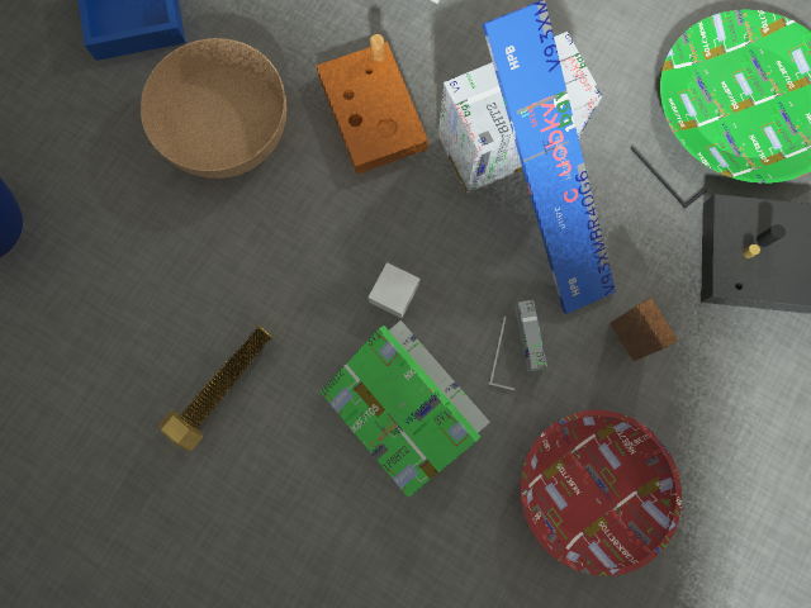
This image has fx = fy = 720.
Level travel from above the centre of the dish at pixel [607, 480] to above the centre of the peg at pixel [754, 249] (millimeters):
241 millimeters
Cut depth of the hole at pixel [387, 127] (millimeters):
4 millimeters
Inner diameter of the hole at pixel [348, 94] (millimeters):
10 millimeters
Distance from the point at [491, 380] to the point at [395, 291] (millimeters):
111 millimeters
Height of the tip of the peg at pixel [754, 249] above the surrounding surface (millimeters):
12 millimeters
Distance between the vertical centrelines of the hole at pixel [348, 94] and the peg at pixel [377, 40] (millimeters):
47 millimeters
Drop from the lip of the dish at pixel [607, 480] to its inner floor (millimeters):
26 millimeters
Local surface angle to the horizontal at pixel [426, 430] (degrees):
41°
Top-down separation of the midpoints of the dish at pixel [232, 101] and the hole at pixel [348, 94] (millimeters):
118 millimeters
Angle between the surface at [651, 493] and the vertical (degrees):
48°
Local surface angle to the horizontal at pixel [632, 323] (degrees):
90°
